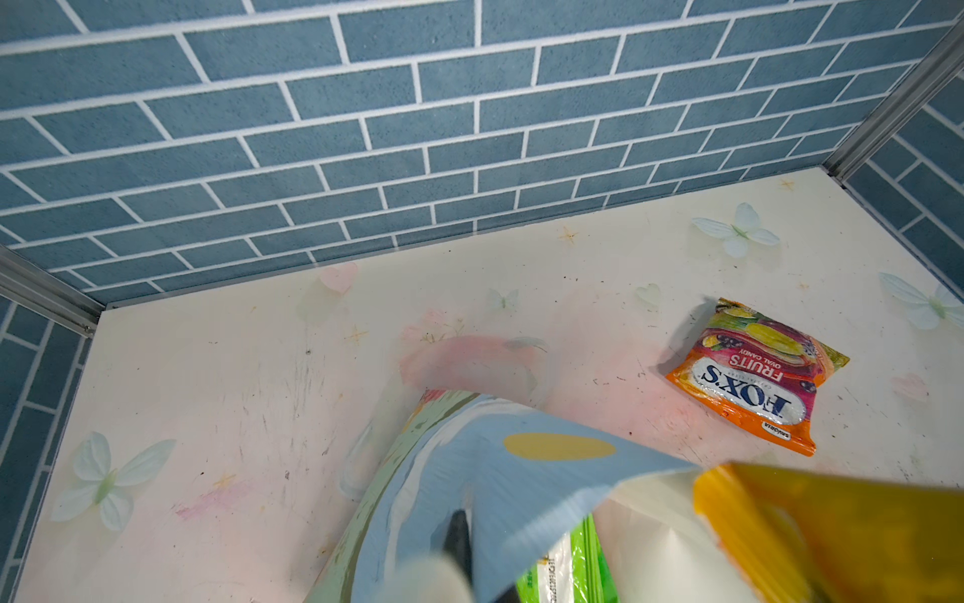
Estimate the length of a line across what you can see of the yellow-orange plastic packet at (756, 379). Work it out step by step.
Real size ≈ 12.4 cm
Opposite edges: (735, 424), (783, 324)
Size in pixels = sqrt((783 - 735)^2 + (424 - 324)^2) = 111 px
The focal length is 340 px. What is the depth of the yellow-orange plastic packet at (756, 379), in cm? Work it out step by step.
Distance = focal length * real size / size in pixels = 340 * 12.4 / 111 = 38.0 cm
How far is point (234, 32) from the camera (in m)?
0.281
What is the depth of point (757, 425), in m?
0.342
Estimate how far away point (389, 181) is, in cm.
42.8
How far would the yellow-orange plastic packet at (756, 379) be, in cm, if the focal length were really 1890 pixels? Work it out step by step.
Distance = focal length * real size / size in pixels = 1890 * 12.4 / 111 = 211.1 cm
